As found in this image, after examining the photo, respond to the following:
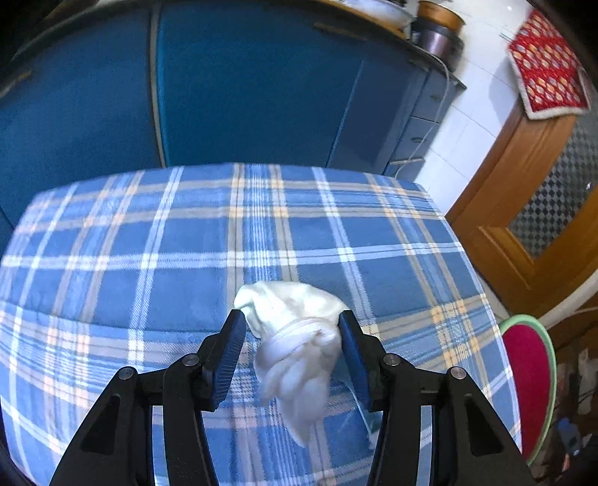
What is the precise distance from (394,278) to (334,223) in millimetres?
69

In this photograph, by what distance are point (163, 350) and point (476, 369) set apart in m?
0.24

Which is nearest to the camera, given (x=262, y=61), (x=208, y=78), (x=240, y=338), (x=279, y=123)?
(x=240, y=338)

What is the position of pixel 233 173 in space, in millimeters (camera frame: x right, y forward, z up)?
(-60, 216, 82)

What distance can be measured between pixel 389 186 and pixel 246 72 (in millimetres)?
328

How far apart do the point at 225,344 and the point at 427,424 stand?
0.14m

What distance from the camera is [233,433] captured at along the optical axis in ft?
0.31

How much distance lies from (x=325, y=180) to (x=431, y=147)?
1.16 metres

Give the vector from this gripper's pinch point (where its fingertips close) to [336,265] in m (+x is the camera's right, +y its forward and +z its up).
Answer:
(0.032, 0.041, 0.027)

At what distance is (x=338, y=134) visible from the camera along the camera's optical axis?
588mm

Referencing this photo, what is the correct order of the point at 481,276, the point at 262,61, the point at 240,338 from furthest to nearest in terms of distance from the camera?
the point at 481,276 → the point at 262,61 → the point at 240,338

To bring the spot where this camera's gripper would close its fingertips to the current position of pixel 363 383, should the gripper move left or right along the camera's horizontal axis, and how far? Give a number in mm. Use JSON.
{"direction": "right", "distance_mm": 26}

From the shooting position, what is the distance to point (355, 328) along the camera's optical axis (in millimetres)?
99

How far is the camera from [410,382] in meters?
0.06

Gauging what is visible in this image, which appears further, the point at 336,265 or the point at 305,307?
the point at 336,265

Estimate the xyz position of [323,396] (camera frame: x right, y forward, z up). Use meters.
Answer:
(0.013, 0.085, -0.060)

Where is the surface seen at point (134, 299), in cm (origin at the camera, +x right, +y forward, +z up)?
(-10.8, 12.7, -3.0)

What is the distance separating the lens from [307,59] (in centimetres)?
34.7

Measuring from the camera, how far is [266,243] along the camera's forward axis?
0.17 metres

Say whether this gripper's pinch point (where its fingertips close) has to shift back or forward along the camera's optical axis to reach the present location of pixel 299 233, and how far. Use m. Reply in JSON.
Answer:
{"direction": "forward", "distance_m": 0.054}

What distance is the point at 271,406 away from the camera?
0.11m

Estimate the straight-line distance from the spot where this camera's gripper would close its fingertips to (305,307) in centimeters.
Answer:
1.9

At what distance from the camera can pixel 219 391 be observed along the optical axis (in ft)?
0.23

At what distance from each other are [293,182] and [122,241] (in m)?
0.17

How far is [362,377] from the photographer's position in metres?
0.07

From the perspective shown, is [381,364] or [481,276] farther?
[481,276]

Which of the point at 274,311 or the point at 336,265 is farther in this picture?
the point at 336,265
